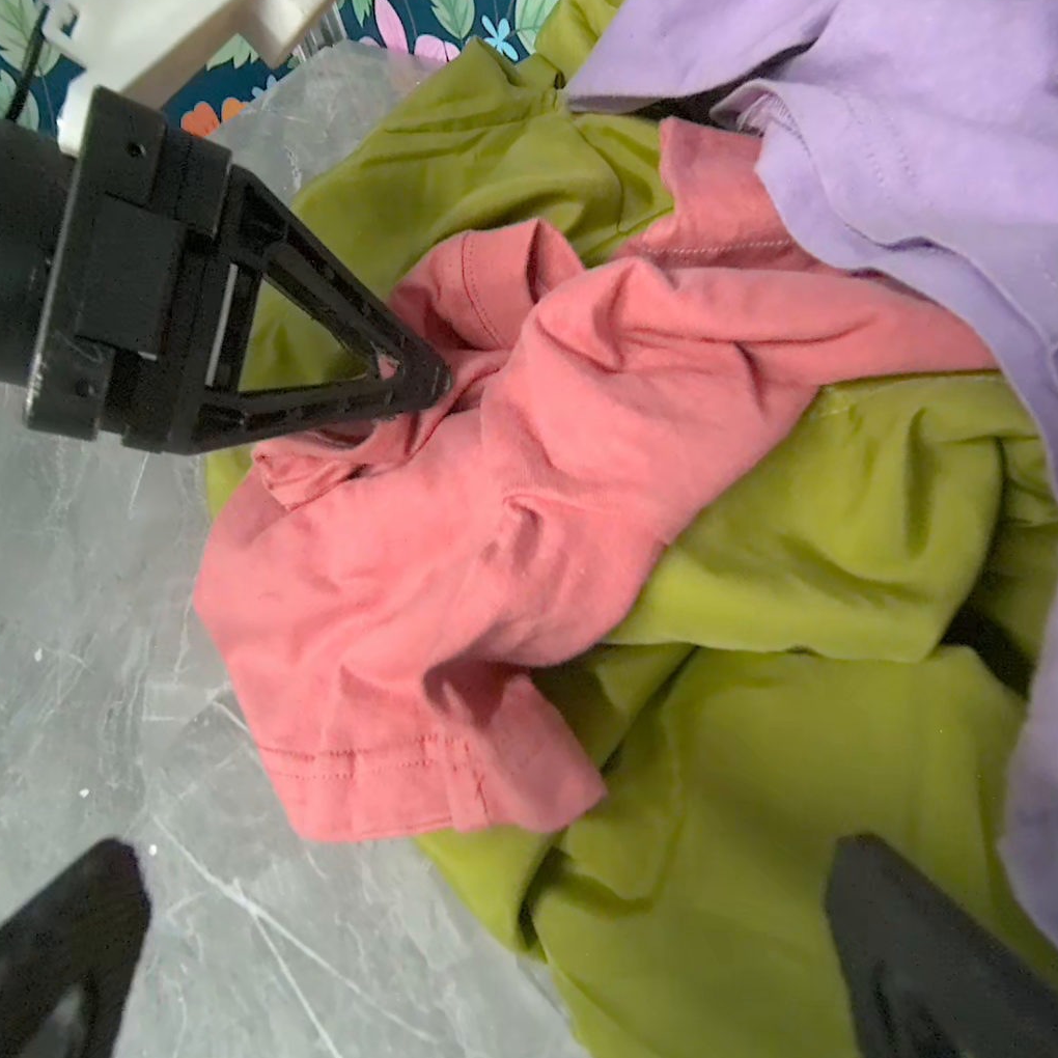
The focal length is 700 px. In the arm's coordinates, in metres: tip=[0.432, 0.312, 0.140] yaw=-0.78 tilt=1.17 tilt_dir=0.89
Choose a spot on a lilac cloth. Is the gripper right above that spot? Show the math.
Lilac cloth: at (1057, 139)
Where the gripper would land: (561, 956)
Offset right in the picture ≈ 0.146 m
Offset up in the picture ≈ 0.148 m
Picture right, in the arm's axes = (cos(yaw), sin(yaw)) = (cos(-0.78), sin(-0.78)) = (0.711, -0.703)
Picture up, in the arm's axes = (-sin(yaw), cos(yaw)) = (0.703, 0.711)
Move = offset right * picture right + offset up * picture up = 0.146 * (0.711, -0.703) + 0.148 * (0.703, 0.711) = (0.208, 0.003) m
Target = tip + move = (0.432, 0.312) + (0.208, 0.003) = (0.640, 0.315) m
Distance to move = sqrt(0.208^2 + 0.003^2) = 0.208 m
Lined up (within 0.02 m)? 0.208 >= 0.02, so no
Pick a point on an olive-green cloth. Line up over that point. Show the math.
Olive-green cloth: at (841, 516)
Where the gripper would land: (561, 956)
Offset right in the picture ≈ 0.078 m
Offset up in the picture ≈ 0.077 m
Picture right, in the arm's axes = (cos(yaw), sin(yaw)) = (cos(-0.78), sin(-0.78)) = (0.711, -0.703)
Picture up, in the arm's axes = (-sin(yaw), cos(yaw)) = (0.703, 0.711)
Move = offset right * picture right + offset up * picture up = 0.078 * (0.711, -0.703) + 0.077 * (0.703, 0.711) = (0.110, 0.000) m
Target = tip + move = (0.432, 0.312) + (0.110, 0.000) = (0.542, 0.312) m
Distance to move = sqrt(0.110^2 + 0.000^2) = 0.110 m
Lined up to begin with (within 0.02 m)? 0.110 >= 0.02, so no
